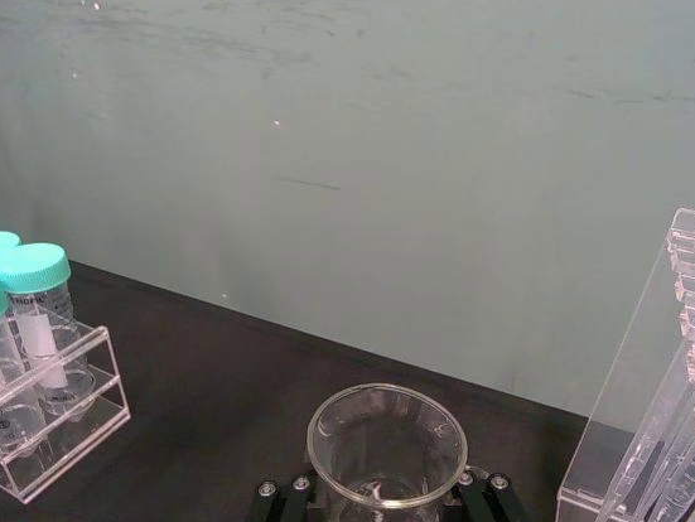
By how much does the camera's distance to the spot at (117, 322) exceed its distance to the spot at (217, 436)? 9.9 cm.
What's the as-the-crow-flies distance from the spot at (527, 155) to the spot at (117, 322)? 51.1 cm.
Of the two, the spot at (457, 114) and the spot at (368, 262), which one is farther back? The spot at (368, 262).
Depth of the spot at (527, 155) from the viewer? 63.4 cm.
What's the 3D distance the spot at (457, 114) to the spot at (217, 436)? 49.9 cm.
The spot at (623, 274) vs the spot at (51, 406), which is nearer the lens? The spot at (51, 406).
